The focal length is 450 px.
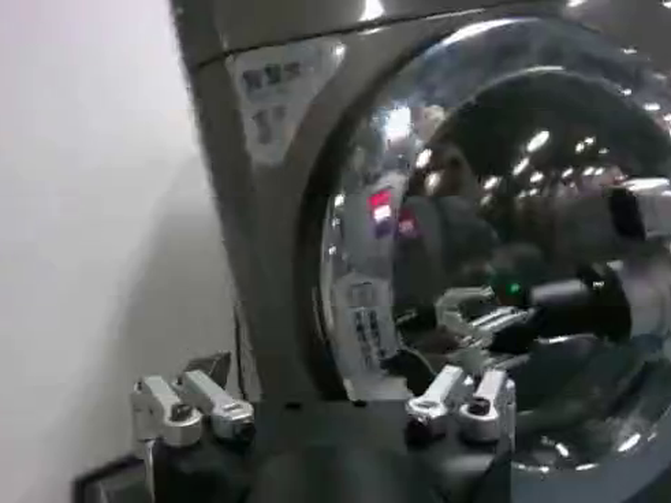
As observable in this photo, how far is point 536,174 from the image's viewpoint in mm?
548

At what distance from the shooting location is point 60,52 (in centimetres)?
108.3

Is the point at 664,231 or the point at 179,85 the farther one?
the point at 179,85

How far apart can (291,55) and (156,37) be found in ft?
2.88

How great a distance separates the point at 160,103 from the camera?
1154 mm

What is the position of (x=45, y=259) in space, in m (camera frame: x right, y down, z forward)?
(-0.708, 0.018, 1.044)

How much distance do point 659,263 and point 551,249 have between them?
136 mm

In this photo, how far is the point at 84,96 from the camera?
1094mm

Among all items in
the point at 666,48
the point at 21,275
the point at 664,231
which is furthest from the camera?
the point at 21,275

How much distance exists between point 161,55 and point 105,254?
0.55m

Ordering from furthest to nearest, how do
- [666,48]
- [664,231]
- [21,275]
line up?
1. [21,275]
2. [666,48]
3. [664,231]

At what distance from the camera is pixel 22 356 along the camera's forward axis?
1016 mm

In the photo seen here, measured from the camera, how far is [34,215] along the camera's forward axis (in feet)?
3.42

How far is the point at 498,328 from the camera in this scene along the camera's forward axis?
40.9cm

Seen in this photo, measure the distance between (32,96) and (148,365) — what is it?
0.73 m

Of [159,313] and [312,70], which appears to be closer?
[312,70]

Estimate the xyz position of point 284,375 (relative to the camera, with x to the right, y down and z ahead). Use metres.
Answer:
(-0.057, 0.137, 0.496)

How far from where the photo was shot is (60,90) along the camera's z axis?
1.08m

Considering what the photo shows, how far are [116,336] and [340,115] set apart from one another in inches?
35.00

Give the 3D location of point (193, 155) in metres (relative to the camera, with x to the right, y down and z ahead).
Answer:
(-0.378, -0.255, 1.174)

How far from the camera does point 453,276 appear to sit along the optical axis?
1.758ft

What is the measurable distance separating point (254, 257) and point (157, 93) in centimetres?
86.9

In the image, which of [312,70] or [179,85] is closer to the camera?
[312,70]
